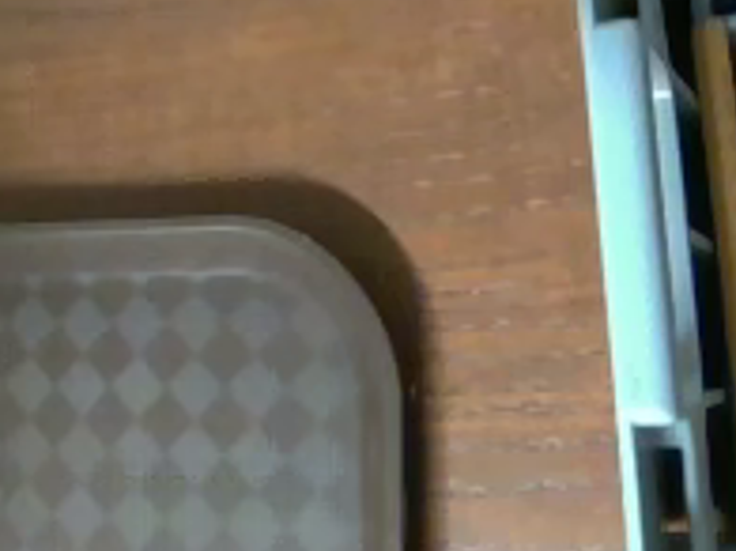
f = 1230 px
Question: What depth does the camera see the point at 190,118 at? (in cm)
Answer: It's 34.3 centimetres away.

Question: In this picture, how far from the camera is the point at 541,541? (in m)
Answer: Estimated at 0.305 metres.

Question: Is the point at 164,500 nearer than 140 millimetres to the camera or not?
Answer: no

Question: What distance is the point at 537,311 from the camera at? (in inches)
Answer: It's roughly 12.2 inches from the lens.

